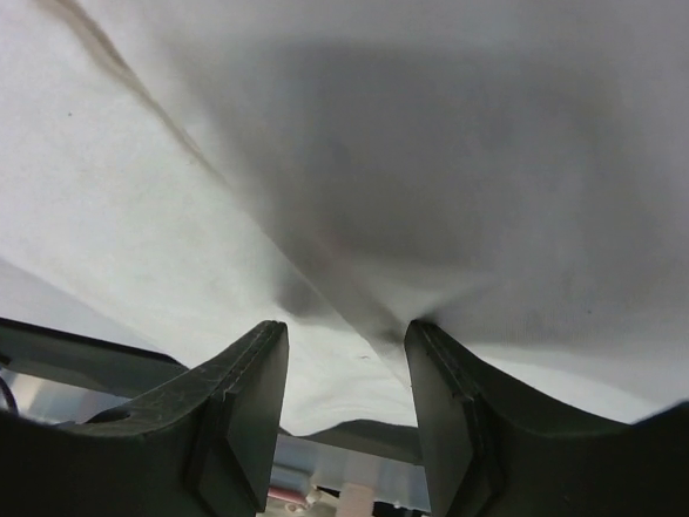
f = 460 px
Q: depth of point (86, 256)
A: Around 6.3 in
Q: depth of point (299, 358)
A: Around 7.2 in
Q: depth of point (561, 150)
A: Around 3.3 in
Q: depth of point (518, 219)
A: Around 4.0 in
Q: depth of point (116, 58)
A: Around 3.7 in
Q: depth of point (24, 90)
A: Around 4.1 in
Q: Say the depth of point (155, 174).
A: Around 4.7 in
